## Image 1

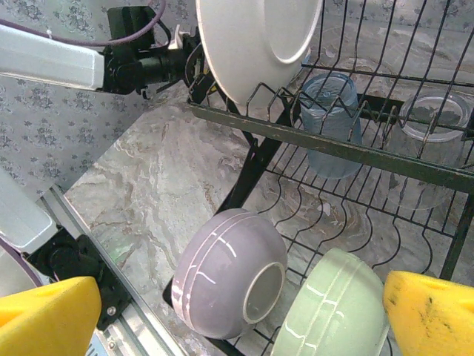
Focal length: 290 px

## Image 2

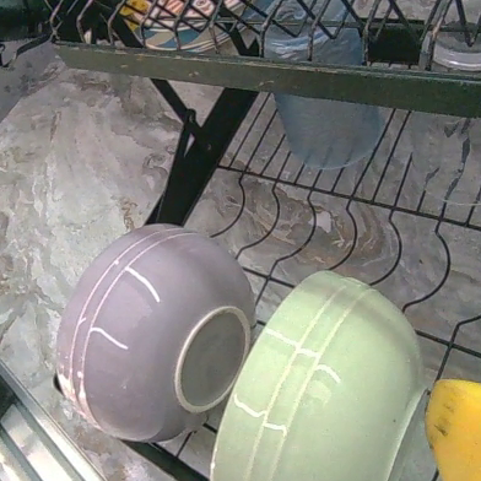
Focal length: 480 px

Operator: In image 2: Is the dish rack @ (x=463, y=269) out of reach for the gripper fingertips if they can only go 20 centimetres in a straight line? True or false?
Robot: true
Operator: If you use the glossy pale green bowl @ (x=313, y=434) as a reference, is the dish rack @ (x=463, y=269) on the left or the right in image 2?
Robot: right
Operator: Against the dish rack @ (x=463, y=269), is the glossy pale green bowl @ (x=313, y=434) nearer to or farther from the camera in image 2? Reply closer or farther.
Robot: closer
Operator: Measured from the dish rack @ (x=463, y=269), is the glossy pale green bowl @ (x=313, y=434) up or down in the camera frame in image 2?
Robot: down
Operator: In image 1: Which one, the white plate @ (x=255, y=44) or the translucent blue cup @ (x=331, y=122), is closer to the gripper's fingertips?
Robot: white plate
